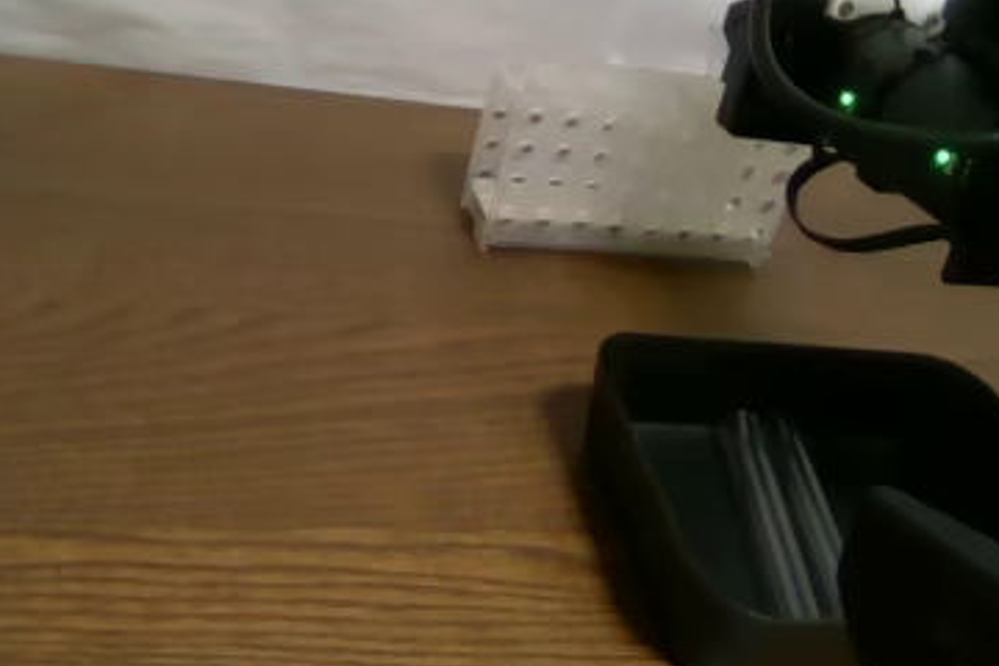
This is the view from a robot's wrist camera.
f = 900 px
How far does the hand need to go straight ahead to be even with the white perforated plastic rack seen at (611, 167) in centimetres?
39 centimeters
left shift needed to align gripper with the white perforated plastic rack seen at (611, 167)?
nope
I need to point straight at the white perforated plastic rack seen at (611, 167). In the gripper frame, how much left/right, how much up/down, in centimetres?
9 centimeters right, then 13 centimeters down
